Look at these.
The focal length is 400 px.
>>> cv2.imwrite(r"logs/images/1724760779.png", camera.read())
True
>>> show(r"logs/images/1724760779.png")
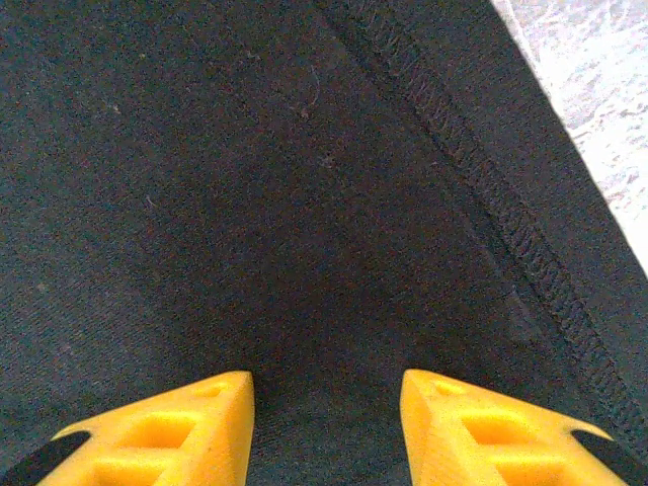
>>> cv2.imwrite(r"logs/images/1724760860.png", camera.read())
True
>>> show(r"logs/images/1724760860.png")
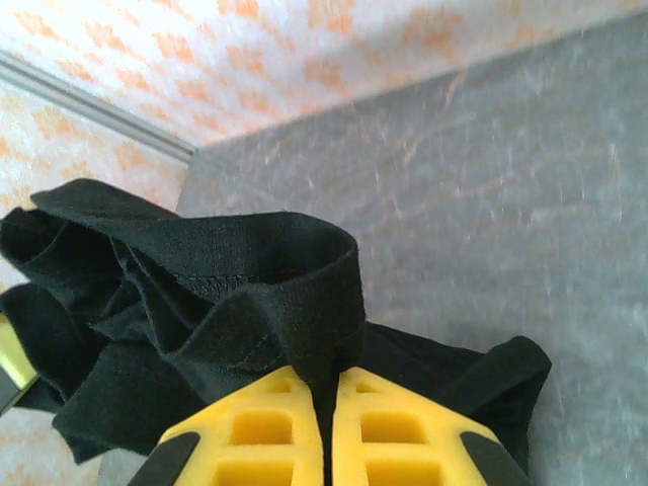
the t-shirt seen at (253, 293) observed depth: 3 inches
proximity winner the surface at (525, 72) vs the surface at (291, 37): the surface at (525, 72)
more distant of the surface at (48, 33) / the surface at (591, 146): the surface at (48, 33)
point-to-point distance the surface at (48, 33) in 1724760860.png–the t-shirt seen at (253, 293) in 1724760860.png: 24 inches
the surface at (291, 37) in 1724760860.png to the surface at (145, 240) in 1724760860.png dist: 15 inches
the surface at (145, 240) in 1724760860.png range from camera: 4 inches
